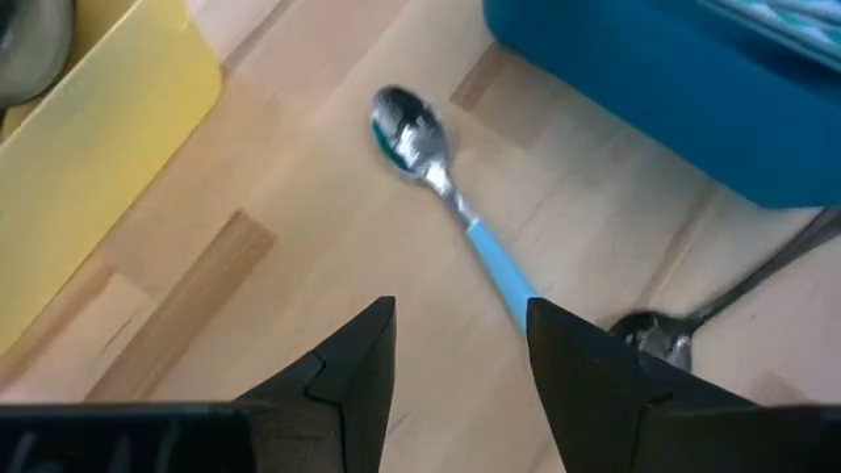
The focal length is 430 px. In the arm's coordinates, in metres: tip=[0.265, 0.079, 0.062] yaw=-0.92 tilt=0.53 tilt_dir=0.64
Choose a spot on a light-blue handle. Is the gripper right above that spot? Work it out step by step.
Light-blue handle: at (509, 280)
Where the gripper would land: (447, 317)
Error right in the image ≈ 0.025 m
Error up in the image ≈ 0.014 m
Image right, in the arm's axes = (cos(yaw), sin(yaw)) = (cos(-0.92), sin(-0.92)) = (0.606, -0.796)
Image up, in the arm's axes = (-sin(yaw), cos(yaw)) = (0.796, 0.606)
Move = error right · image right + error up · image up = 0.025 · (0.606, -0.796) + 0.014 · (0.796, 0.606) = (0.026, -0.011) m
Target = tip + move = (0.265, 0.079) + (0.026, -0.011) = (0.291, 0.068) m
Length of the move = √(0.026² + (-0.011)²) = 0.028 m
Lined up (within 0.02 m)? 0.028 ≥ 0.02, so no
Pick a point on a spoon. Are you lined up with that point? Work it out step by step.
Spoon: at (410, 135)
Where the gripper would land: (447, 317)
Error right in the image ≈ -0.015 m
Error up in the image ≈ 0.076 m
Image right, in the arm's axes = (cos(yaw), sin(yaw)) = (cos(-0.92), sin(-0.92)) = (0.606, -0.796)
Image up, in the arm's axes = (-sin(yaw), cos(yaw)) = (0.796, 0.606)
Move = error right · image right + error up · image up = -0.015 · (0.606, -0.796) + 0.076 · (0.796, 0.606) = (0.051, 0.058) m
Target = tip + move = (0.265, 0.079) + (0.051, 0.058) = (0.316, 0.137) m
Length of the move = √(0.051² + 0.058²) = 0.077 m
Lined up (within 0.02 m)? 0.077 ≥ 0.02, so no
